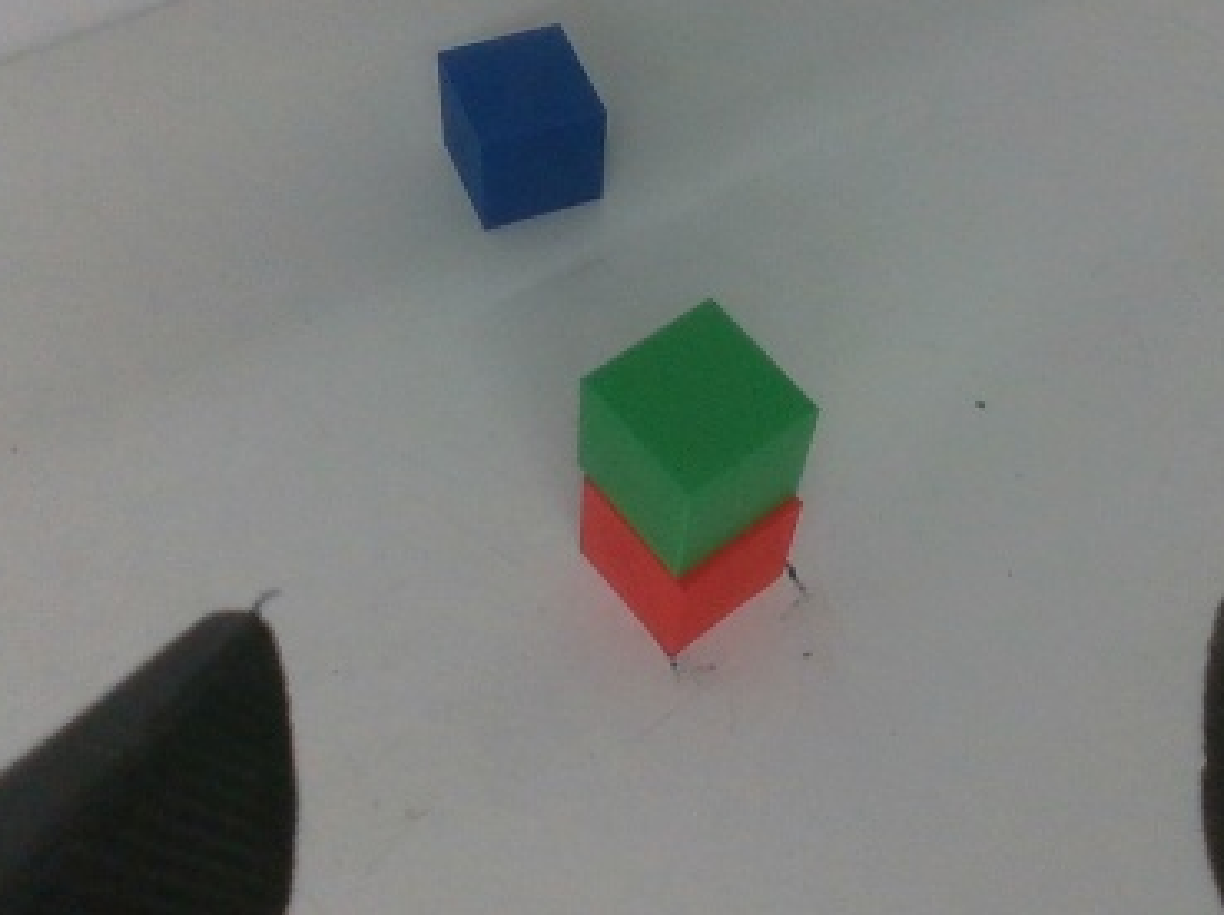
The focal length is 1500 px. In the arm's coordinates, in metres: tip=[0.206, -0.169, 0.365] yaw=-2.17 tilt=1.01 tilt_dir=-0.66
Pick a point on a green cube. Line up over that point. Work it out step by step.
Green cube: at (698, 422)
Going straight down, the gripper lands: below the image
Offset right in the image ≈ 0.017 m
Offset up in the image ≈ 0.179 m
Image right, in the arm's axes = (cos(yaw), sin(yaw)) = (cos(-2.17), sin(-2.17)) = (-0.564, -0.826)
Image up, in the arm's axes = (-sin(yaw), cos(yaw)) = (0.826, -0.564)
Move = offset right × image right + offset up × image up = 0.017 × (-0.564, -0.826) + 0.179 × (0.826, -0.564) = (0.138, -0.115) m
Goal = tip + move = (0.206, -0.169) + (0.138, -0.115) = (0.344, -0.284) m
Length of the move = √(0.138² + (-0.115)²) = 0.180 m
Lined up before moving (within 0.02 m)? 0.180 ≥ 0.02, so no
